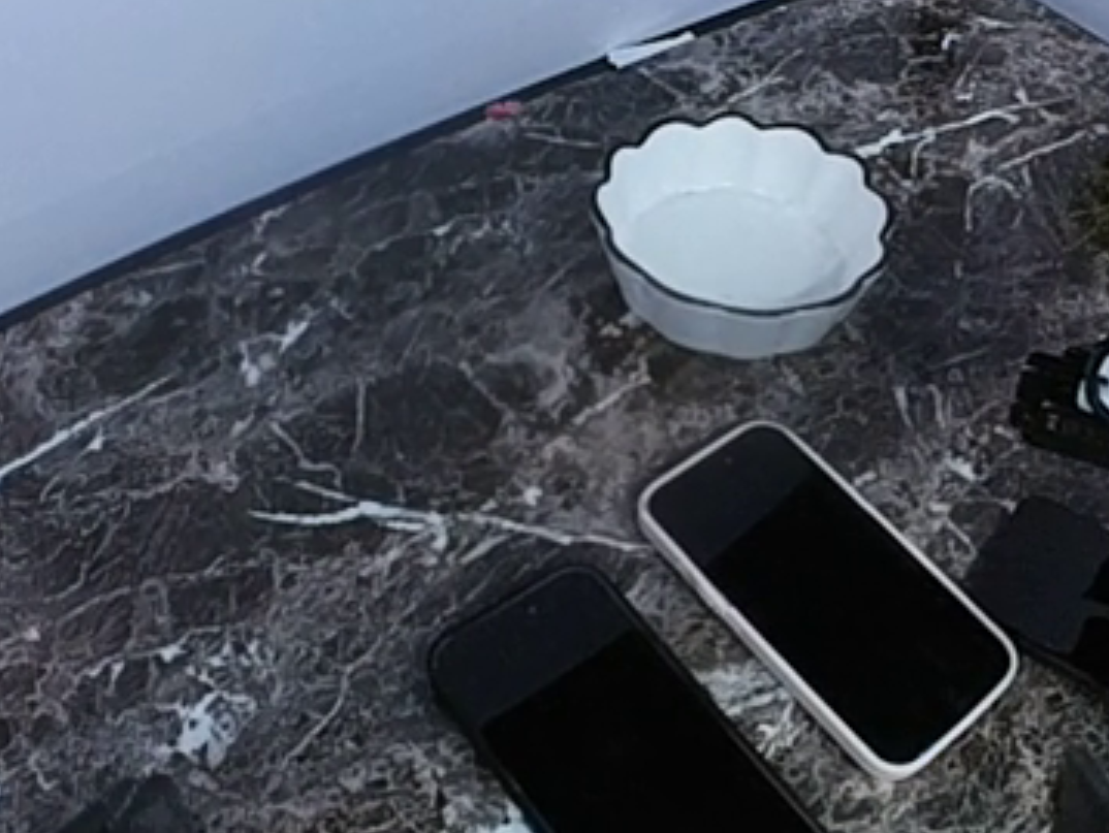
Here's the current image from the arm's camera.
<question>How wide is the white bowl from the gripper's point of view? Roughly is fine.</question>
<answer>5 inches</answer>
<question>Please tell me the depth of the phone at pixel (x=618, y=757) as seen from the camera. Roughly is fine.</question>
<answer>13 inches</answer>
